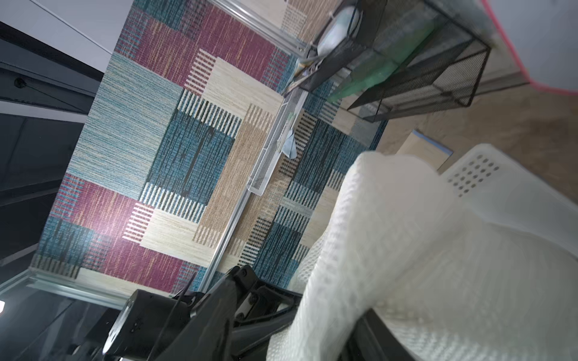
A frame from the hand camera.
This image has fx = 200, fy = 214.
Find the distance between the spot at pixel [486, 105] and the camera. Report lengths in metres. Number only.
0.464

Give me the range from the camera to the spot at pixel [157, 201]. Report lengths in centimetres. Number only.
71.7

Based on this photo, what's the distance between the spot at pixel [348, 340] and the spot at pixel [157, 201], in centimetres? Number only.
79.9

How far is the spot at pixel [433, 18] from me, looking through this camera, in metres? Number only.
0.403

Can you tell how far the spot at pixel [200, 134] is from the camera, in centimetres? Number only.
71.4

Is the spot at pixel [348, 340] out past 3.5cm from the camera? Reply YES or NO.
YES.

